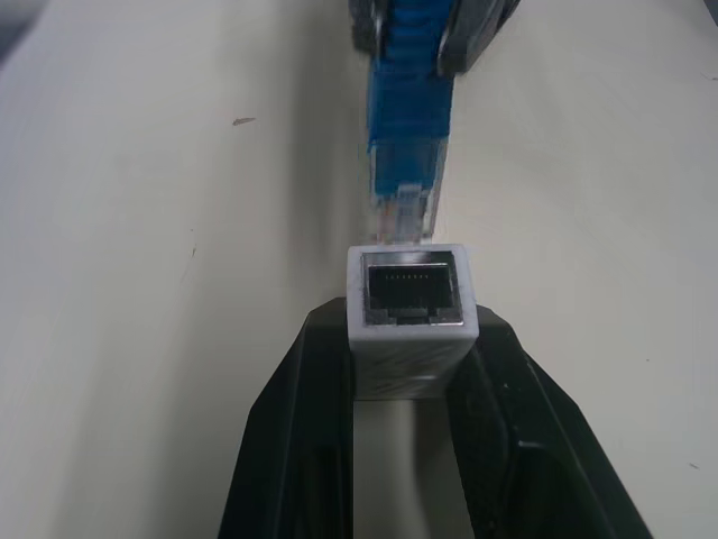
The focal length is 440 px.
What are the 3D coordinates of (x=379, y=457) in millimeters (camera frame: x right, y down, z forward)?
(4, 36, 85)

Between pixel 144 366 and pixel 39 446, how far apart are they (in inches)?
0.93

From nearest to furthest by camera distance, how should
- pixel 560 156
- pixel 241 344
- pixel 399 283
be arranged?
pixel 399 283 → pixel 241 344 → pixel 560 156

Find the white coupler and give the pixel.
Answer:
[408,303]

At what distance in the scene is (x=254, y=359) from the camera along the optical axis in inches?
3.77

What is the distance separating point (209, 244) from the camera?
10.9 centimetres

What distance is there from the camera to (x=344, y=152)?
0.409 feet

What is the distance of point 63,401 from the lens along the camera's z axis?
0.09 meters

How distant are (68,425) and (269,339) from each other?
43mm

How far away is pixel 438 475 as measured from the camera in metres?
0.08

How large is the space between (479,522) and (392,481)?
0.063ft

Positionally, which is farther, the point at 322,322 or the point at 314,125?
the point at 314,125

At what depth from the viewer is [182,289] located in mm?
103

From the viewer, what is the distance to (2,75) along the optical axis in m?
0.13

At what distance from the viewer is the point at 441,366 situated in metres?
0.08

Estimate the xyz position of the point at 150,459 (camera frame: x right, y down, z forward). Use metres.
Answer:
(-0.041, 0.037, 0.086)

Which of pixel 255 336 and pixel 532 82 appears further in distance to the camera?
pixel 532 82

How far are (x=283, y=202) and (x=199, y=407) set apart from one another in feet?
0.18
